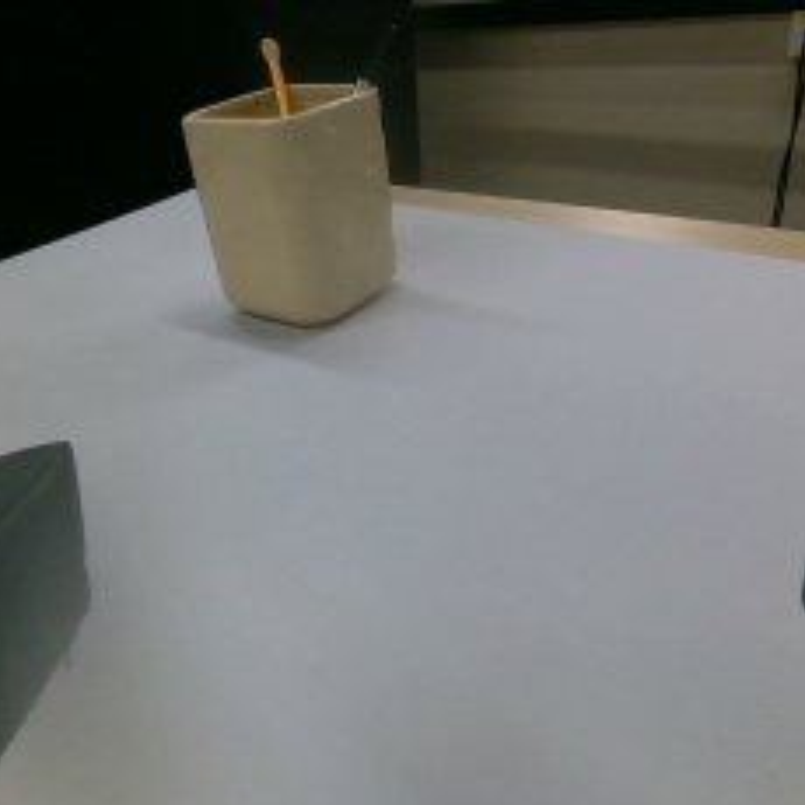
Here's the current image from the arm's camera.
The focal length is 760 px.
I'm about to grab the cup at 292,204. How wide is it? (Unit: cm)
~9.8 cm
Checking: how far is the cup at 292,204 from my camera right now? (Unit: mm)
~367 mm
